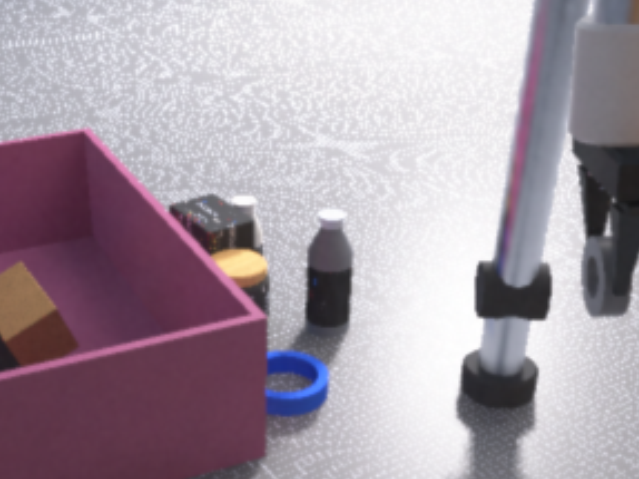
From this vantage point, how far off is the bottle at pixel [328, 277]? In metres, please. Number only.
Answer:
1.22
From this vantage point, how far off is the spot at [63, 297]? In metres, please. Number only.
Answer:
1.32
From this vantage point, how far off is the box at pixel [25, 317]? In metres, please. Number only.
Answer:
1.10
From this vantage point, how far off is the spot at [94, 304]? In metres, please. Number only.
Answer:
1.30
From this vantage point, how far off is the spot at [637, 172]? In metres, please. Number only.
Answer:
0.68
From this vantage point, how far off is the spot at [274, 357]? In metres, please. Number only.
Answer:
1.17
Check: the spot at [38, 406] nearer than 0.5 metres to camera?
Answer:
nope
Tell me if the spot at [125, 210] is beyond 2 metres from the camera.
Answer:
nope
